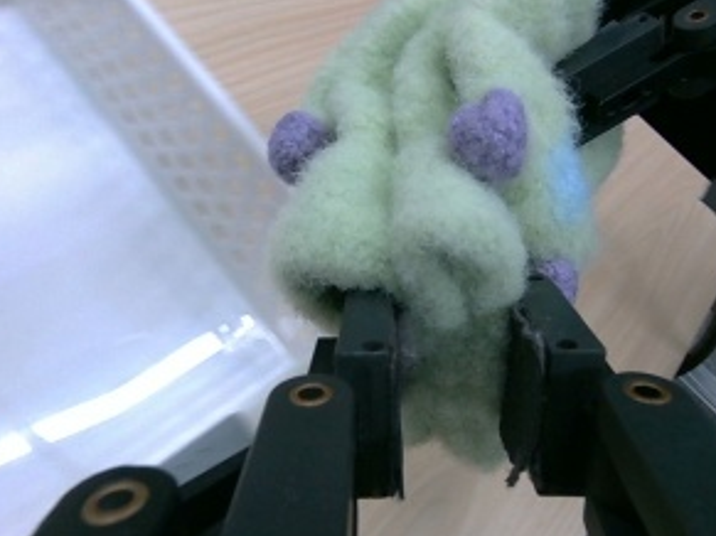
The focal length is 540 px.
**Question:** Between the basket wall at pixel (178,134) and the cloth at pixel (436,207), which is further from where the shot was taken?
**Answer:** The basket wall.

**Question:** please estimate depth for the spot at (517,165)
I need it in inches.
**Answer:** 3.4in.

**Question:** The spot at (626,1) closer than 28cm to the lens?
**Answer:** Yes.

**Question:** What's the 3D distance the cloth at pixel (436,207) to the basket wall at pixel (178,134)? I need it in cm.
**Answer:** 18.7cm.

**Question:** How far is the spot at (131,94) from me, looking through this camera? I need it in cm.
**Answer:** 25.5cm.

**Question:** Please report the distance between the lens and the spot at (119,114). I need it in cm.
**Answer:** 27.2cm.

